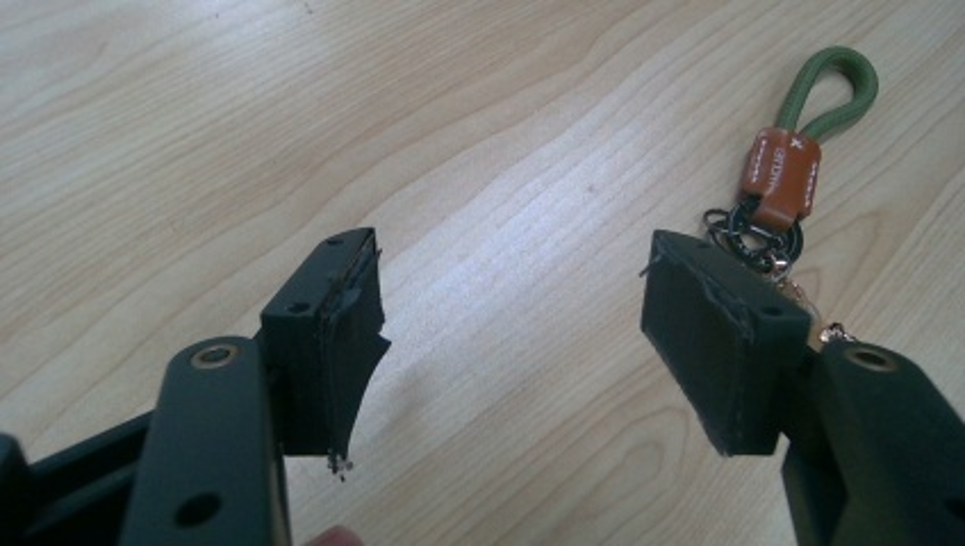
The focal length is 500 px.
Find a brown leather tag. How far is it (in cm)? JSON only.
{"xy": [786, 153], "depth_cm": 18.2}
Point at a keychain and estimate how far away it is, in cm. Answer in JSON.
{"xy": [754, 230], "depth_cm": 17.7}
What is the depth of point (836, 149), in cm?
20.0
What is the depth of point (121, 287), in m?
0.154
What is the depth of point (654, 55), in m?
0.212
